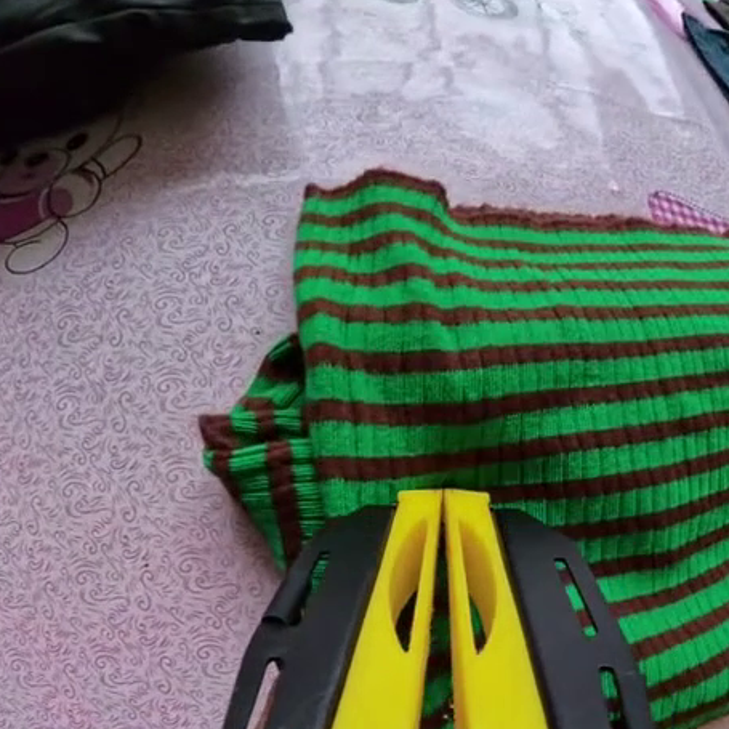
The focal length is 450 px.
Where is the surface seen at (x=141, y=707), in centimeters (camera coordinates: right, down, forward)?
(-12.1, 16.0, 16.7)

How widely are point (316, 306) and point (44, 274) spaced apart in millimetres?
168

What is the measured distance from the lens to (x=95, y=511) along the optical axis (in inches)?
7.66

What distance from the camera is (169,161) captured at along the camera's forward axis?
0.257 metres

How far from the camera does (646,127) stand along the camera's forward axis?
0.326 metres

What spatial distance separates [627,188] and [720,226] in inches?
3.92

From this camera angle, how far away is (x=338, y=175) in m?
0.265

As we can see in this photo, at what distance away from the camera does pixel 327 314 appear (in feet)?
0.653

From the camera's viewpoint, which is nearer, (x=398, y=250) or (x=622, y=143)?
(x=398, y=250)

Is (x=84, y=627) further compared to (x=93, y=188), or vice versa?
(x=93, y=188)

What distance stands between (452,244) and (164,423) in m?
0.168

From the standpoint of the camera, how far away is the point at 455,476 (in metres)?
0.179

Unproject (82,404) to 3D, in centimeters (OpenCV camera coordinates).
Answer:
(-14.4, 1.2, 21.0)

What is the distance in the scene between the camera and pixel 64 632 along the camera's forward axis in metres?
0.175

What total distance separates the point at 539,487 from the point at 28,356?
270 mm

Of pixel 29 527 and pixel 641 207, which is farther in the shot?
pixel 641 207

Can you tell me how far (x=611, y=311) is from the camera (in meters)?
0.196

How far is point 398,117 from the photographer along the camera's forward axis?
0.938ft

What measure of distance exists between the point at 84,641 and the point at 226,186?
0.835 ft

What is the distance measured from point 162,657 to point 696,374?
0.299 metres

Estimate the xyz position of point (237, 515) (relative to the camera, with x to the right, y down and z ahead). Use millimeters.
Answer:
(-62, 68, 202)
